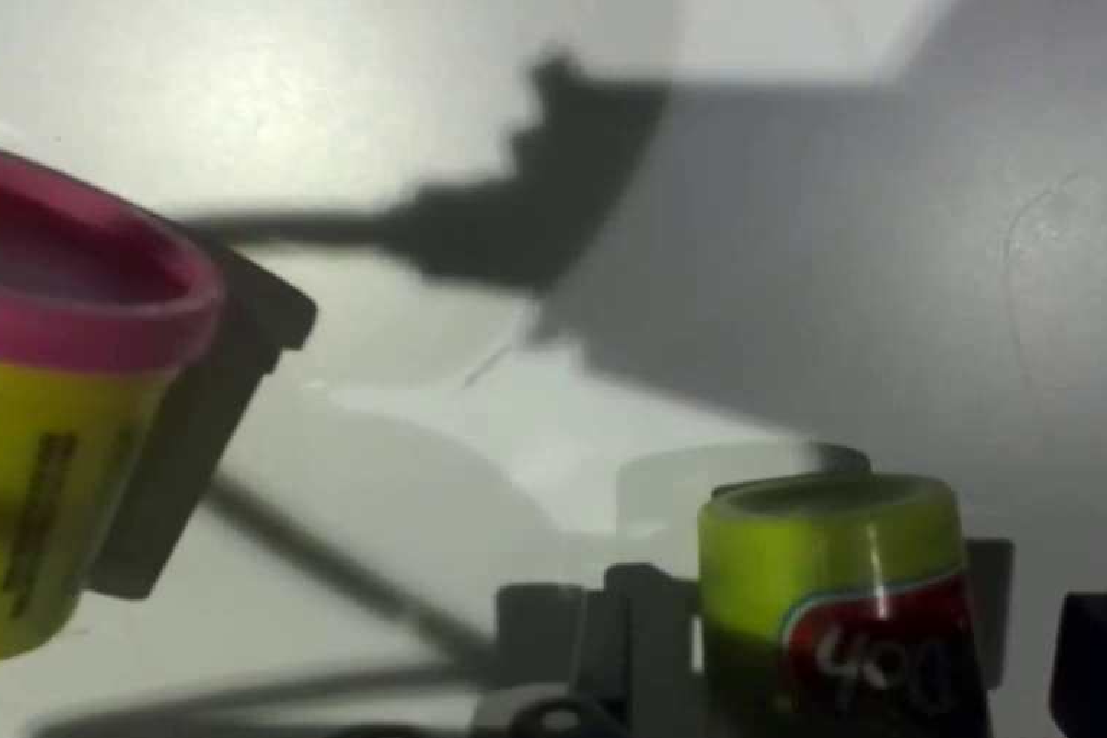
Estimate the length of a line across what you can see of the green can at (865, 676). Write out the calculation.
Physical size ≈ 3.9 cm
Edges: (701, 699), (978, 661)
Size in the image = √((978 − 701)² + (699 − 661)²) = 280 px
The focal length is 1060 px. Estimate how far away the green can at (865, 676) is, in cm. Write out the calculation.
Depth = focal length × physical size / size in the image = 1060 × 3.9 / 280 = 14.8 cm
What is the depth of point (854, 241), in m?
0.163
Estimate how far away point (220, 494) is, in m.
0.167
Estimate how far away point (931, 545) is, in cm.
14.3
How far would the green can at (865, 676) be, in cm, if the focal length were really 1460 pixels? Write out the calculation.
Depth = focal length × physical size / size in the image = 1460 × 3.9 / 280 = 20.3 cm
